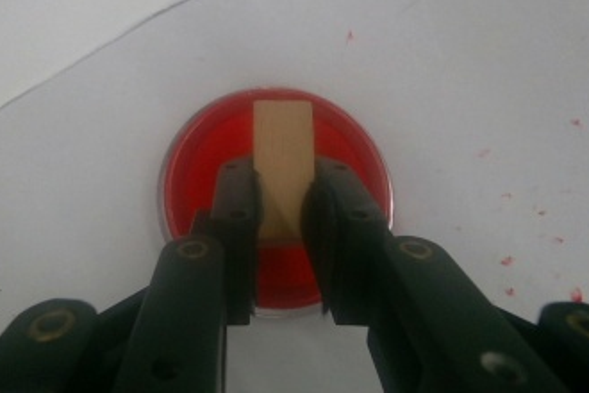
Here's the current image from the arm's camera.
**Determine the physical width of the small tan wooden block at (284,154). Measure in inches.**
About 0.6 inches.

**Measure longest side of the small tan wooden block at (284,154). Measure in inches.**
About 1.4 inches.

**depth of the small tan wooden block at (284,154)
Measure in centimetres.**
About 9.6 centimetres.

